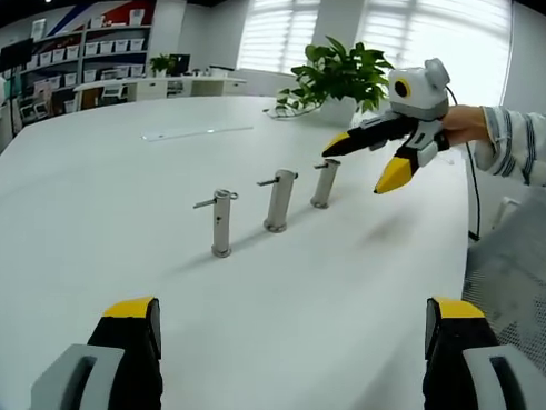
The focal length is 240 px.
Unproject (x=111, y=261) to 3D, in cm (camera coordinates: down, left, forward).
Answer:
(5.2, 14.8, 17.4)

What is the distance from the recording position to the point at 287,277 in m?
0.202

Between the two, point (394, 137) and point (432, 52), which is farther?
point (432, 52)

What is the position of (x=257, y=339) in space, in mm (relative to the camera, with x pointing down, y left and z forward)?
(94, 12, 146)

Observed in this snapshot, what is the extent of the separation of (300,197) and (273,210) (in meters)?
0.094

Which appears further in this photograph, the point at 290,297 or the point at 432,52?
the point at 432,52

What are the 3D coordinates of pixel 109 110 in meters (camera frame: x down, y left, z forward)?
(-0.343, 0.618, 0.670)

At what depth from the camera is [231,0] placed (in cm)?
340.7

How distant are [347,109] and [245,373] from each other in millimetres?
888

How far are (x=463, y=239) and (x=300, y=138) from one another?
1.495 feet

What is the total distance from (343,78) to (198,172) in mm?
683

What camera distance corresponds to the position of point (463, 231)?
317 mm

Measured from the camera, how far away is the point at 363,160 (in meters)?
0.533

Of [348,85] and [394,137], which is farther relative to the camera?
[348,85]

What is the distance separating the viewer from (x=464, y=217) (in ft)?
1.219

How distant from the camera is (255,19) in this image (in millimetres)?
3156

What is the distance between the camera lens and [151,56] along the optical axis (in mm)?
3712

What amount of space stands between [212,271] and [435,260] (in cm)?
26.3

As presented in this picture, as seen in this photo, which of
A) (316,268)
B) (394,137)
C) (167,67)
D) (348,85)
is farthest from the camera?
(167,67)

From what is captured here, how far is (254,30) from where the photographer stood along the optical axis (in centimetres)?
324.6

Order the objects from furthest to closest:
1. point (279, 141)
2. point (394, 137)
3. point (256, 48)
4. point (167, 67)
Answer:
point (256, 48), point (167, 67), point (279, 141), point (394, 137)

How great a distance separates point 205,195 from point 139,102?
82.4 centimetres

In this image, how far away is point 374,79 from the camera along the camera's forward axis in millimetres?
706
